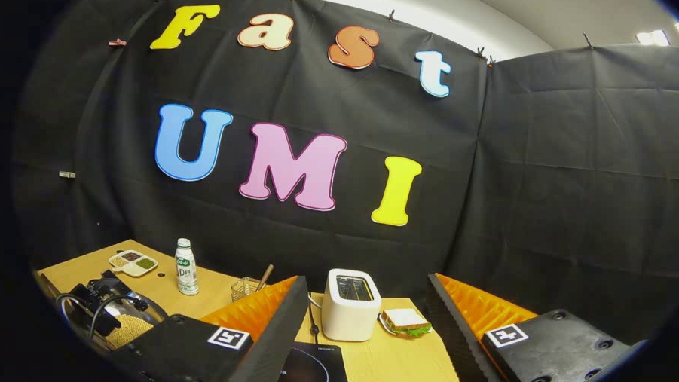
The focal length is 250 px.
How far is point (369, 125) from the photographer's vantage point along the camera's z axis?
3.229 feet

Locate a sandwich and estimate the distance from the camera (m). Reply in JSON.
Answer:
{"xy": [405, 322], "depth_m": 0.570}

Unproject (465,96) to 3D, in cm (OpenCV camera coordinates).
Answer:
(65.6, -55.7, 106.2)

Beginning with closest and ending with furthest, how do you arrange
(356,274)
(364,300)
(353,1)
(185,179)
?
1. (364,300)
2. (356,274)
3. (185,179)
4. (353,1)

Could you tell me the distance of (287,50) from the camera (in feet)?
2.990

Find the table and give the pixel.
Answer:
[396, 368]

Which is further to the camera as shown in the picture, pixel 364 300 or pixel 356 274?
pixel 356 274

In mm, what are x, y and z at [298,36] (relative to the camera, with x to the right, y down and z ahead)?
(-220, -802, 904)

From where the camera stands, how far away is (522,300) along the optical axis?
2.234 ft

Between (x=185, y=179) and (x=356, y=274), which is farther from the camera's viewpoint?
(x=185, y=179)

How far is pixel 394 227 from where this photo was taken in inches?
39.82

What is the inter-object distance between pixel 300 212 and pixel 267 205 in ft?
0.445

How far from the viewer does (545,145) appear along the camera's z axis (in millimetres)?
760

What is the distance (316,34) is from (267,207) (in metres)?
0.929

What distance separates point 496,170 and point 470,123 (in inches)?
12.35

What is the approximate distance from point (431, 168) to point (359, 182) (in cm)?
34.4

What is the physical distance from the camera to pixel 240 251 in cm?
91.9

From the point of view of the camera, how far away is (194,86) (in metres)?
0.805

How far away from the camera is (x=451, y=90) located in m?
1.046
